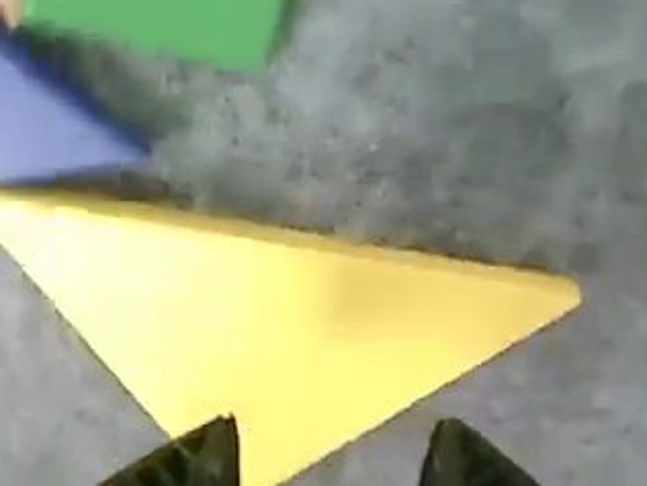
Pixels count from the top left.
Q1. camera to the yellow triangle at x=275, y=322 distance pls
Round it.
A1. It's 14 centimetres away.

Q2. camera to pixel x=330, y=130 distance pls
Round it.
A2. It's 14 centimetres away.

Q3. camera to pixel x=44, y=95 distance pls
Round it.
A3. It's 13 centimetres away.

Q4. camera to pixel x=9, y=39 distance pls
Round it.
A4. It's 13 centimetres away.

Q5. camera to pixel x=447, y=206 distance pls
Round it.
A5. It's 15 centimetres away.

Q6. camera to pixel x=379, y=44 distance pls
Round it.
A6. It's 14 centimetres away.

